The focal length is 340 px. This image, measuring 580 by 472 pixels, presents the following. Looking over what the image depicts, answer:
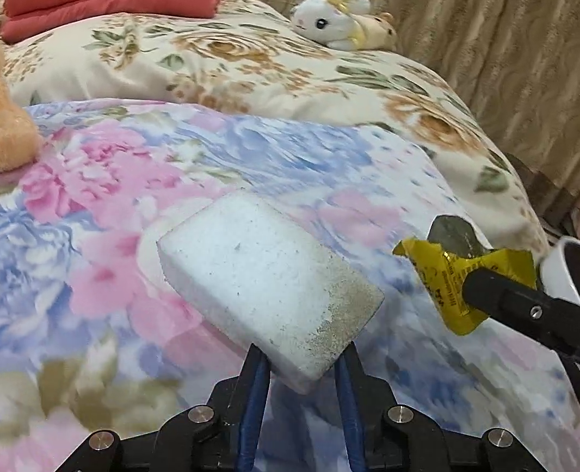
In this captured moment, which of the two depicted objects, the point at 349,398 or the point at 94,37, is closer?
the point at 349,398

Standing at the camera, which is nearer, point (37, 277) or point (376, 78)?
point (37, 277)

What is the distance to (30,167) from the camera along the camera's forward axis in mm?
213

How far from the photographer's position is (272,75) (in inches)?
17.81

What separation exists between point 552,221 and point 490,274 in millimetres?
2025

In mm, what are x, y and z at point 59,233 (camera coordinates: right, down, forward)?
(-145, -5, 176)

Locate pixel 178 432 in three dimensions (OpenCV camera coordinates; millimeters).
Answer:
(-26, 45, 65)

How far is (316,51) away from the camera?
0.58m

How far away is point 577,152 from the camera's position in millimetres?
1252

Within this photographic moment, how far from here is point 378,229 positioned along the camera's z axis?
9.57 inches

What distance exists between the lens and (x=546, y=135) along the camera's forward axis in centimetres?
128.8

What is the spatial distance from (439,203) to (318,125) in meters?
0.15

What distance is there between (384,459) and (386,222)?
208 mm

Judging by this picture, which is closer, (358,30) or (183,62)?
(183,62)

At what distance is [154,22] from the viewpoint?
53.8cm

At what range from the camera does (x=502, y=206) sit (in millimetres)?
413

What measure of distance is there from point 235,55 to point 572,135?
1727 mm
